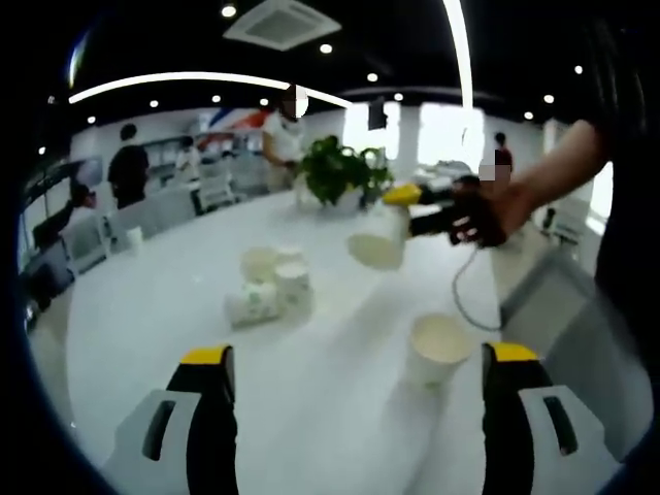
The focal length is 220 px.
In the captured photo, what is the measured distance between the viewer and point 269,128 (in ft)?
4.668

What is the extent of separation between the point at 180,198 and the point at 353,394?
43.91 inches

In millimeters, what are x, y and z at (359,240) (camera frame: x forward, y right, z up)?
(263, 8, 15)

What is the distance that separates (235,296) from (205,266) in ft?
0.905

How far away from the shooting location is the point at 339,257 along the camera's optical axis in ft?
1.820

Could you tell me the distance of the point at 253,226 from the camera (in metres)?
0.756

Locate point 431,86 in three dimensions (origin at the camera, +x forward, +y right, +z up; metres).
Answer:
(3.385, 1.649, 3.500)

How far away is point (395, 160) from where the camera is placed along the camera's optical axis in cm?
486.2

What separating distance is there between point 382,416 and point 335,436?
0.192 ft

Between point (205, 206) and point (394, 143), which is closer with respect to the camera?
point (205, 206)

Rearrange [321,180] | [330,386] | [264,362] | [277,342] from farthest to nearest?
[321,180] → [277,342] → [264,362] → [330,386]

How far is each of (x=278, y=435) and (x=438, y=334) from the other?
21.1cm

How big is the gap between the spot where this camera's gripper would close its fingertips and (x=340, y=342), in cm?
19.8

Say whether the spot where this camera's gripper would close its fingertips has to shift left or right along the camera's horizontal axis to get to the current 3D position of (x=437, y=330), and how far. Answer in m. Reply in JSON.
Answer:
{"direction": "right", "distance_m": 0.097}

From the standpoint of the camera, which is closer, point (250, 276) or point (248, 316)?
point (248, 316)

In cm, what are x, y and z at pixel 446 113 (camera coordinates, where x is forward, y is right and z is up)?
(397.2, 214.3, 320.7)

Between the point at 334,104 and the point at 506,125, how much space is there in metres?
4.246

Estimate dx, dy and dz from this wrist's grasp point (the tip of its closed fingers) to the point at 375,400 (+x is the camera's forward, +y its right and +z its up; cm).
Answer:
(9.5, 3.0, -12.5)

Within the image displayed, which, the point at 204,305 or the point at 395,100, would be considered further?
the point at 395,100

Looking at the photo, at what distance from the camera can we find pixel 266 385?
0.746 feet

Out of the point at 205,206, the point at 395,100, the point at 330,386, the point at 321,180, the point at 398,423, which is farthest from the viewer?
the point at 395,100

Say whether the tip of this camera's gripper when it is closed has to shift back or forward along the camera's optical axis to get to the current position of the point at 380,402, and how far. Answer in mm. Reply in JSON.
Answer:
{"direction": "forward", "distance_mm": 92}

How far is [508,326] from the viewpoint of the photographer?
0.330 m

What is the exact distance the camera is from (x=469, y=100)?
3.422m

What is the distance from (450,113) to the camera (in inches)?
154.43

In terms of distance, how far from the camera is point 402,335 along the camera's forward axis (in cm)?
32.0

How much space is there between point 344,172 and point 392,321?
589 mm
